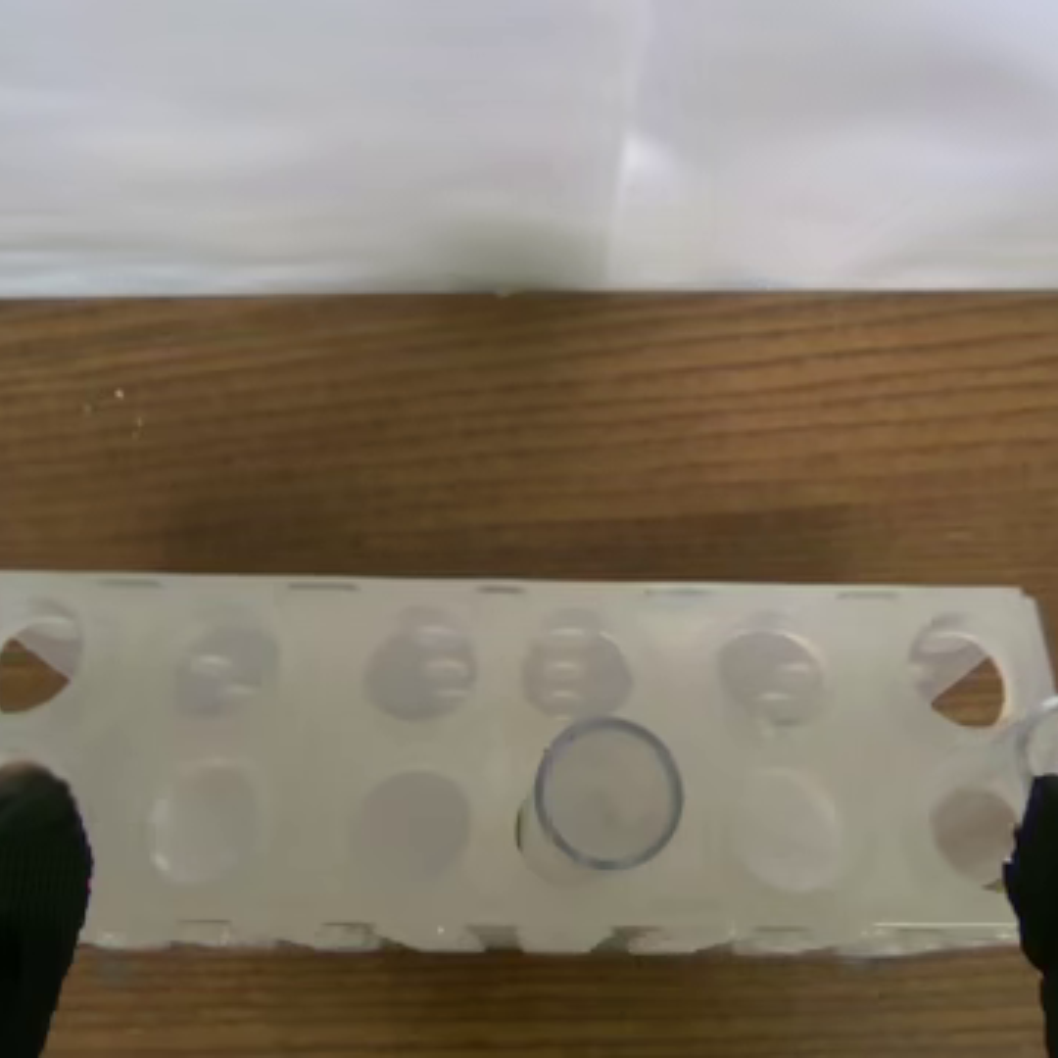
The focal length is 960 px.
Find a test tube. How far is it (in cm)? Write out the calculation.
Location: (598, 824)
Opposite edges: (578, 876), (634, 725)
Size in pixels = √((634 - 578)² + (876 - 725)²) = 161 px
Physical size ≈ 2.4 cm
Distance = focal length × physical size / size in pixels = 960 × 2.4 / 161 = 14.3 cm
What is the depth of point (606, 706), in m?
0.152
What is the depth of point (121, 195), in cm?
26.8
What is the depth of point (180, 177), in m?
0.263
